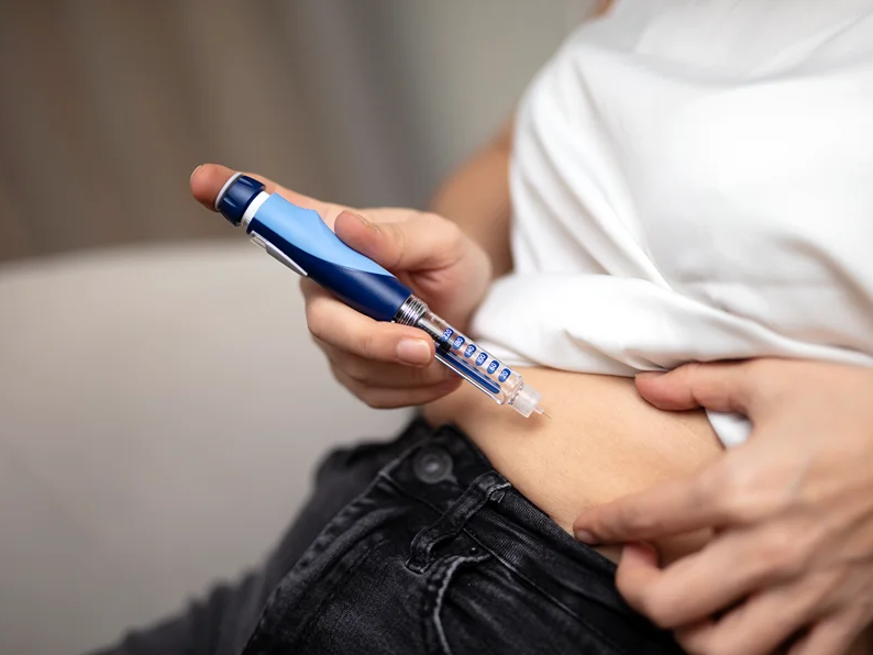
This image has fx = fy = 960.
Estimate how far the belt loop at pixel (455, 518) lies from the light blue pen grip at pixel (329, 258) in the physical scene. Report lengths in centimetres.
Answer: ~11.7 centimetres
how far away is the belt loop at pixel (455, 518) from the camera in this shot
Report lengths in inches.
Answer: ~15.4 inches
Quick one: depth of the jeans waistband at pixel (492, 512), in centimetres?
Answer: ~39.4 centimetres
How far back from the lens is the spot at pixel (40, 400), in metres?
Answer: ~0.583 metres
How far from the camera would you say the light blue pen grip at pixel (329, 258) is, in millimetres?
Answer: ~388 millimetres
